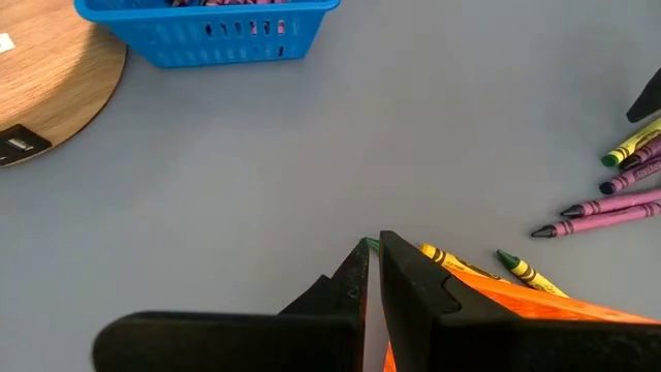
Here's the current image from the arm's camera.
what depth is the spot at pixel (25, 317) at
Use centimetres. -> Around 15.7 centimetres
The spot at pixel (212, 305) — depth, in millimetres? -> Around 170 millimetres
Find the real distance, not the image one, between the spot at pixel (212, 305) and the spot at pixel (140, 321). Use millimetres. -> Around 148 millimetres
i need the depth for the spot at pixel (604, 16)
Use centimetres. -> Around 25.9 centimetres
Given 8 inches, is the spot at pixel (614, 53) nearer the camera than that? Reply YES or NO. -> NO
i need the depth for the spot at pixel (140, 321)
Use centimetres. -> Around 3.5 centimetres
